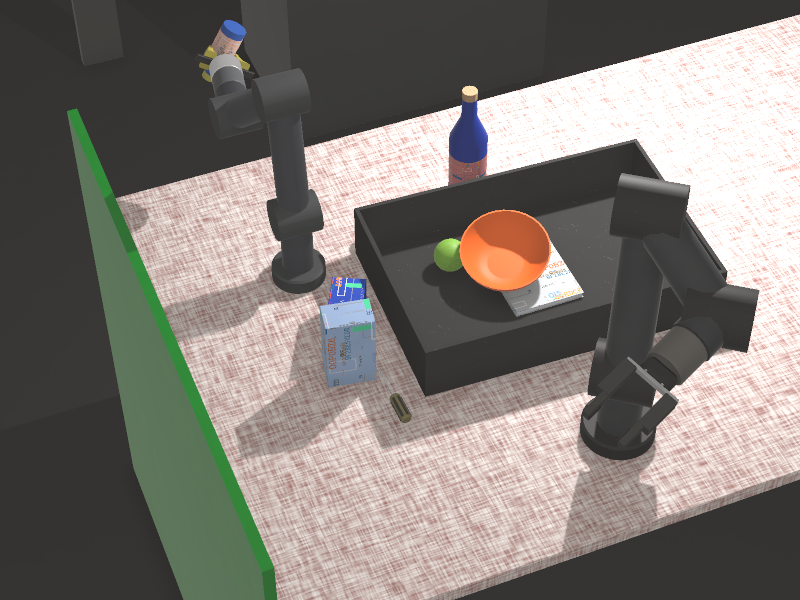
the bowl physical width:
0.17 metres
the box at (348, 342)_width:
0.10 metres
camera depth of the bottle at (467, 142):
3.37 metres
